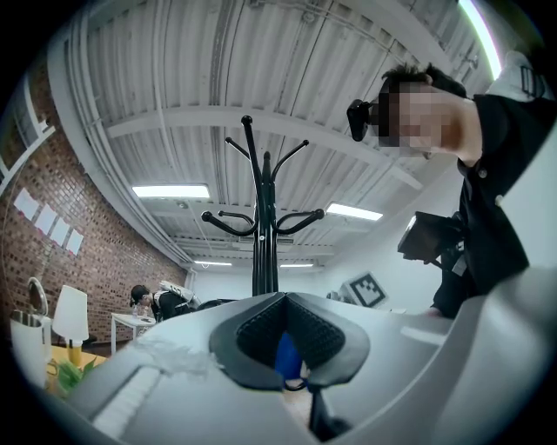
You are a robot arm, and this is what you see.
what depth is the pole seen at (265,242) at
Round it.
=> 1 ft
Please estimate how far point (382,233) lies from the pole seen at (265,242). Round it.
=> 12 ft
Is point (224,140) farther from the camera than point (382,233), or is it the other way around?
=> Point (382,233)
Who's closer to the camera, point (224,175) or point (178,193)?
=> Point (178,193)
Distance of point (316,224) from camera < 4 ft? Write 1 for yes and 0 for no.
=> 0
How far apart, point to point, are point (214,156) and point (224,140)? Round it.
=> 1 ft
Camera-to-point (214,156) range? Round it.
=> 5 ft
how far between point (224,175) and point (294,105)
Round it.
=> 5 ft
